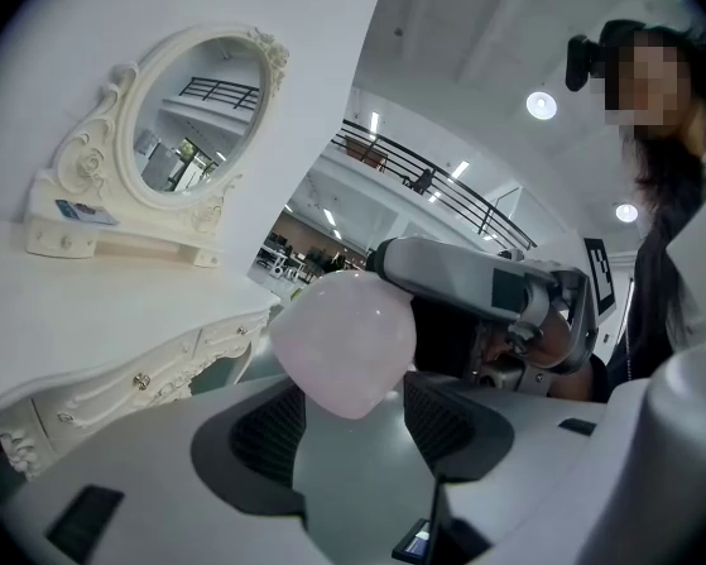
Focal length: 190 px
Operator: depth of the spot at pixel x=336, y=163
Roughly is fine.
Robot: 3093 mm
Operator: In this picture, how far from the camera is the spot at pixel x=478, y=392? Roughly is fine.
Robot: 60 mm
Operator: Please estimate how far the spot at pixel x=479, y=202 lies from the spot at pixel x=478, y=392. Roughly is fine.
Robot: 4664 mm
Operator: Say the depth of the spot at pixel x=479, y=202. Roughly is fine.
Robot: 3447 mm
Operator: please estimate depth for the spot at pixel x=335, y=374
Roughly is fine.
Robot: 80 mm
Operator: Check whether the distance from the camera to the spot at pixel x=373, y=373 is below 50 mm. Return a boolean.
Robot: false
